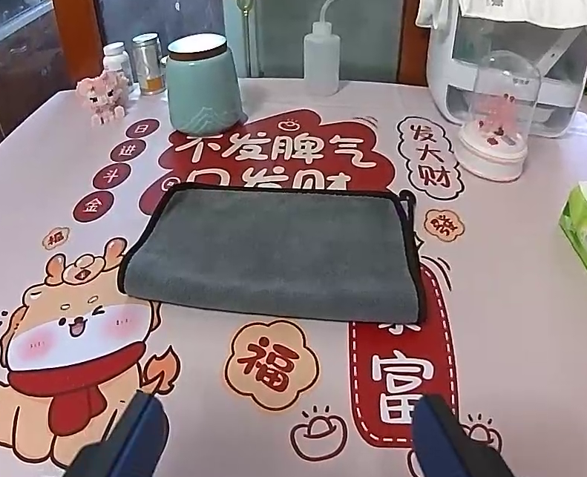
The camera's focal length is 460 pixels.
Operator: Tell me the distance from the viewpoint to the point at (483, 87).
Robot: approximately 0.544 metres
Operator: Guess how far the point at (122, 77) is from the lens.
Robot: approximately 0.729 metres
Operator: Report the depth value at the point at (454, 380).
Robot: approximately 0.364 metres
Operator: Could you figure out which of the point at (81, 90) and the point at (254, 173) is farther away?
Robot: the point at (81, 90)
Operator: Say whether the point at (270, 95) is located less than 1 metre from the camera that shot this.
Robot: yes
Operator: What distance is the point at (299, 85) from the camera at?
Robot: approximately 0.804 metres
